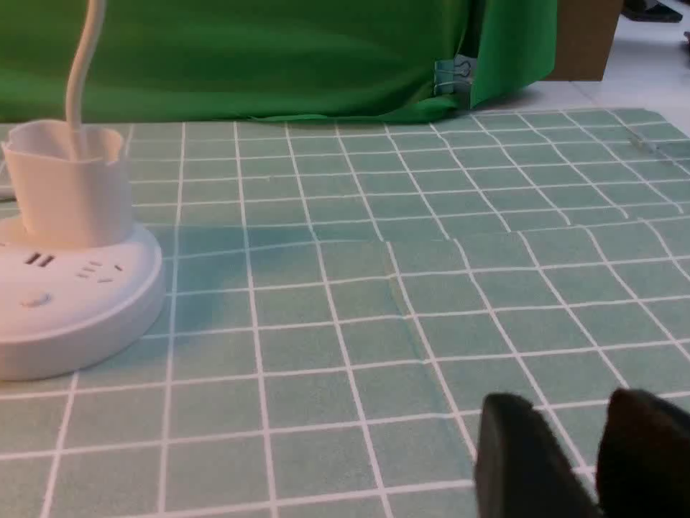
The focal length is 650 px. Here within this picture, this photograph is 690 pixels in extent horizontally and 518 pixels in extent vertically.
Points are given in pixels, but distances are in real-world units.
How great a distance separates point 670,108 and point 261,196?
0.44 m

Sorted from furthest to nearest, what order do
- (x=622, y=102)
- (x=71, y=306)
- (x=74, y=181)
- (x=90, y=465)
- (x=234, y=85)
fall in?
(x=622, y=102)
(x=234, y=85)
(x=74, y=181)
(x=71, y=306)
(x=90, y=465)

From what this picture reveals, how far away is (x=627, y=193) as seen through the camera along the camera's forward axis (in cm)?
52.1

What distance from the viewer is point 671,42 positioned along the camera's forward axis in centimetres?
87.2

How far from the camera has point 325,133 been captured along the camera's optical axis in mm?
598

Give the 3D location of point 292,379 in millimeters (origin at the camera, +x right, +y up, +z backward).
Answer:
(-28, -63, -337)

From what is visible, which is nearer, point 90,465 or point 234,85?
point 90,465

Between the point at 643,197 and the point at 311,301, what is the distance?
0.29 m

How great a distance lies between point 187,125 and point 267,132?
0.246 feet

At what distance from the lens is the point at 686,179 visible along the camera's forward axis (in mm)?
544

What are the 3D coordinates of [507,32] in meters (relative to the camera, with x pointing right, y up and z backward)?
(0.152, 0.213, -0.623)

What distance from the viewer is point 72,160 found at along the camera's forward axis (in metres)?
0.37

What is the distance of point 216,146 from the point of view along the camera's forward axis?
567 millimetres

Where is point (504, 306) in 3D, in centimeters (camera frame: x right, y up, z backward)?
(9.5, -2.9, -39.3)

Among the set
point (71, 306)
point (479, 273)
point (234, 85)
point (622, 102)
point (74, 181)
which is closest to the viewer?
point (71, 306)

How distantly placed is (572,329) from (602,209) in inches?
6.12

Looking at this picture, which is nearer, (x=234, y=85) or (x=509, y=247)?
(x=509, y=247)

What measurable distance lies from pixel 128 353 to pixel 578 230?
315mm

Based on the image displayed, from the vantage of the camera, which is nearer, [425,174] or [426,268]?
[426,268]

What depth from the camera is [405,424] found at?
31.4 cm

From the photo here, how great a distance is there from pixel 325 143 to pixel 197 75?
136mm

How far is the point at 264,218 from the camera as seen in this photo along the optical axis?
47.2 cm

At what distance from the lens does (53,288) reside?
0.35 meters
